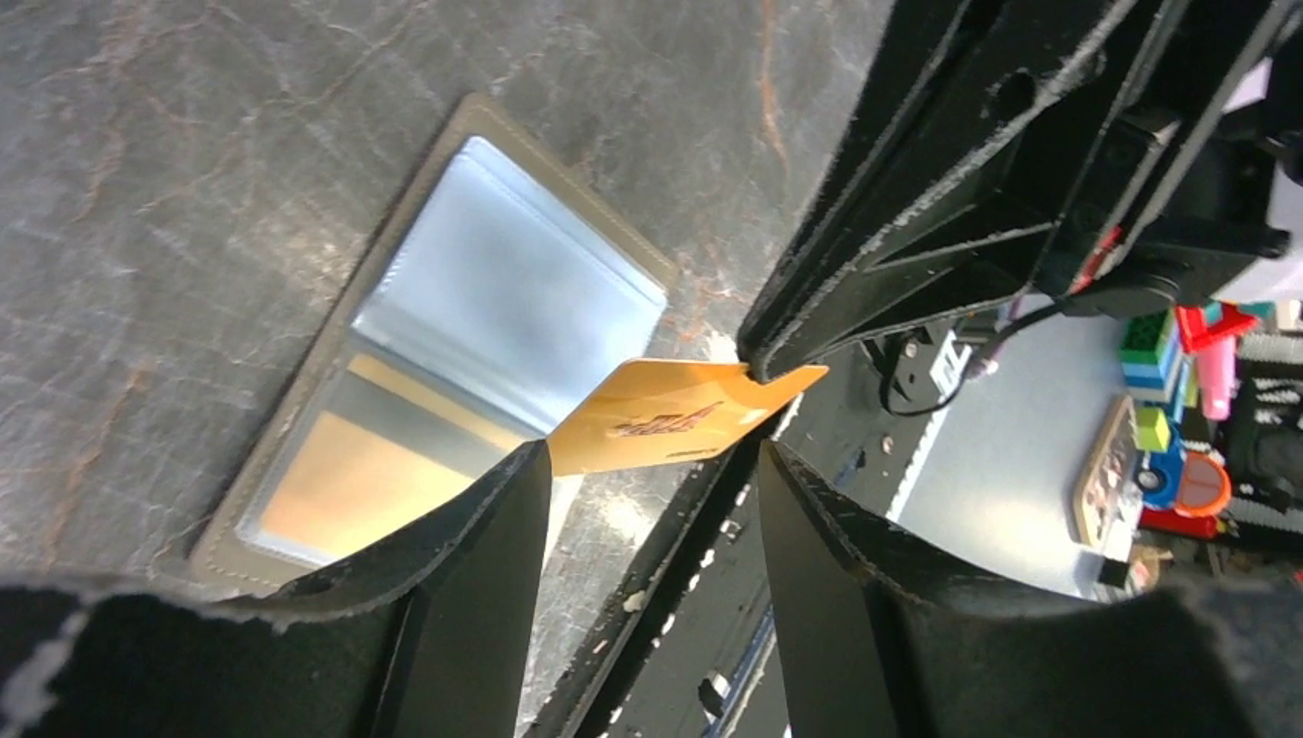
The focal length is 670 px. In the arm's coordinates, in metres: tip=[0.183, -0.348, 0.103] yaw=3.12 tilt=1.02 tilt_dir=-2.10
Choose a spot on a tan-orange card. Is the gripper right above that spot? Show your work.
Tan-orange card: pixel (672, 411)
Where the gripper would land: (601, 442)
Offset right in the picture ≈ 0.015 m
Offset up in the picture ≈ 0.008 m
Picture right, in the arm's axes = (cos(yaw), sin(yaw)) = (cos(3.12), sin(3.12)) = (-1.000, 0.022)
Picture up, in the arm's axes = (-sin(yaw), cos(yaw)) = (-0.022, -1.000)
Move = offset right × picture right + offset up × picture up = 0.015 × (-1.000, 0.022) + 0.008 × (-0.022, -1.000) = (-0.015, -0.008) m
New position = tip + move = (0.183, -0.348) + (-0.015, -0.008) = (0.168, -0.356) m
Length of the move = √((-0.015)² + (-0.008)²) = 0.017 m
Lined up (within 0.02 m)? 0.017 < 0.02, so yes
